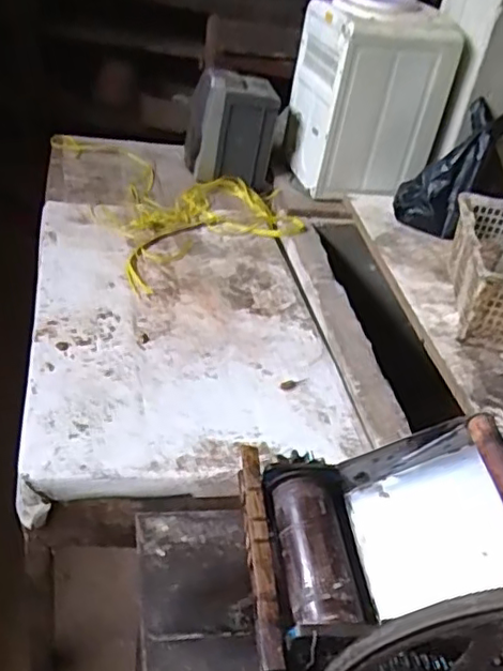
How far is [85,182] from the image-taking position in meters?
1.645

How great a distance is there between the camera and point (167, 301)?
4.180 feet

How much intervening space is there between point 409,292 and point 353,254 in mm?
334

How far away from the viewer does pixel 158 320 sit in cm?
121.4

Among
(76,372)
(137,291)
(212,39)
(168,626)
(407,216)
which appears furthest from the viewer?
(212,39)

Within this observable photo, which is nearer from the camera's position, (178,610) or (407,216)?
(178,610)

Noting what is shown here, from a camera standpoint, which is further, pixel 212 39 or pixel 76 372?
pixel 212 39

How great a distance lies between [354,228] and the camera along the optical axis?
165.7cm

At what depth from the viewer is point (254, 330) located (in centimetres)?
124.2

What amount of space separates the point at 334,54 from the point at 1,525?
1.337 metres

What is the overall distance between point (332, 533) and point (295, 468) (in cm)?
7.6

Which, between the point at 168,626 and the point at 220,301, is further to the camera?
the point at 220,301

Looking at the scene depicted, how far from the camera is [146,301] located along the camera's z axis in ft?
4.141

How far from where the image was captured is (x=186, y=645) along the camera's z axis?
692 millimetres

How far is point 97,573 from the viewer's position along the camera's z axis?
1398 mm

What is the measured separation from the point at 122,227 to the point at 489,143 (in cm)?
85.2

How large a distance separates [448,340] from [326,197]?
61.4 centimetres

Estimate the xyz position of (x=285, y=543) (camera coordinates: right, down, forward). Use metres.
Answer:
(0.029, 0.182, 0.554)

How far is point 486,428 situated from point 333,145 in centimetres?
122.9

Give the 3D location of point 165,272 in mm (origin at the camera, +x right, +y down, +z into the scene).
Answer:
(-184, -134, 1371)

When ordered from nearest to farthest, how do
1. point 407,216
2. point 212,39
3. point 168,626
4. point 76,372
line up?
point 168,626 < point 76,372 < point 407,216 < point 212,39

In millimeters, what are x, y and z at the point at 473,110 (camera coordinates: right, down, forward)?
(540, -546, 1643)

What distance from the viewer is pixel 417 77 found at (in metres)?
1.599
